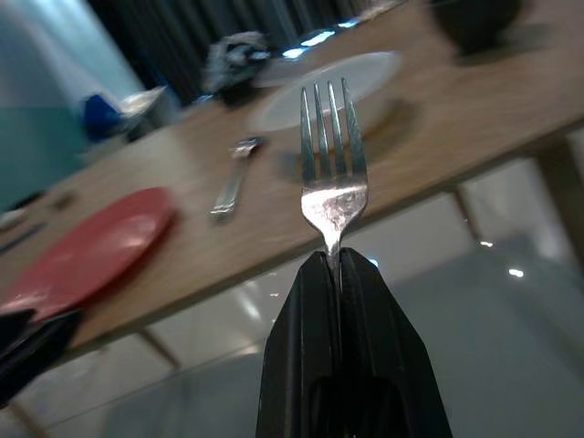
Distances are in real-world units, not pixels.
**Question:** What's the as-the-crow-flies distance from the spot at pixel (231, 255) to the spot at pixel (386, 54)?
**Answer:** 24.3 cm

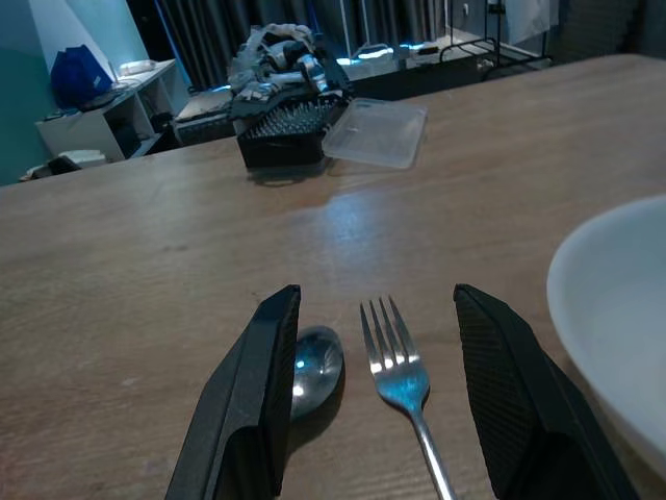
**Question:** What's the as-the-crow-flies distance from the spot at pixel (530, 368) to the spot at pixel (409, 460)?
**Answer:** 9.9 cm

